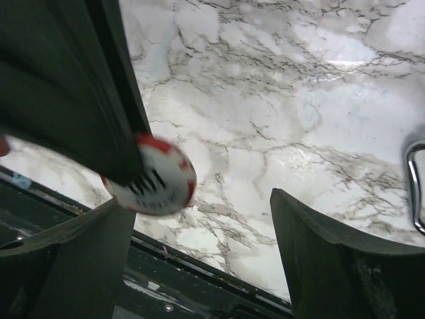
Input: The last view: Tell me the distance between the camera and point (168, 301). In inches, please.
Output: 15.1
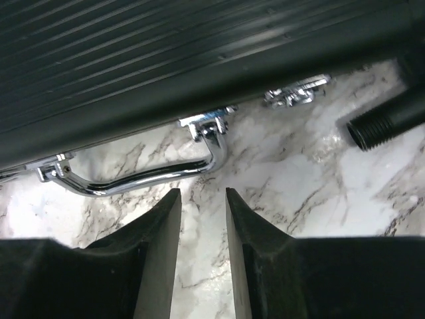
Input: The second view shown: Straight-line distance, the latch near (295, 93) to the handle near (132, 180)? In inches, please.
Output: 4.9
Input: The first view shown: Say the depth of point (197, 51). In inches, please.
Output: 9.8
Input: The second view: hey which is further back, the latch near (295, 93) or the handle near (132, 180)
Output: handle
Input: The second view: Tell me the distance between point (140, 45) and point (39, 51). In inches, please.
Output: 1.9
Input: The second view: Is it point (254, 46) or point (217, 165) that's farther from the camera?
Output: point (217, 165)
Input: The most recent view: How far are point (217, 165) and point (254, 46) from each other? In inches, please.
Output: 3.4
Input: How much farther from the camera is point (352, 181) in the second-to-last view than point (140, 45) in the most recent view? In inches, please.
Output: 6.7
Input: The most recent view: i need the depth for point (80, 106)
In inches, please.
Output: 4.5
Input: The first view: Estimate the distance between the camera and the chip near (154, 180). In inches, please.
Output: 4.0
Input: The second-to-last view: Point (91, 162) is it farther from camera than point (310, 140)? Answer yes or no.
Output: No
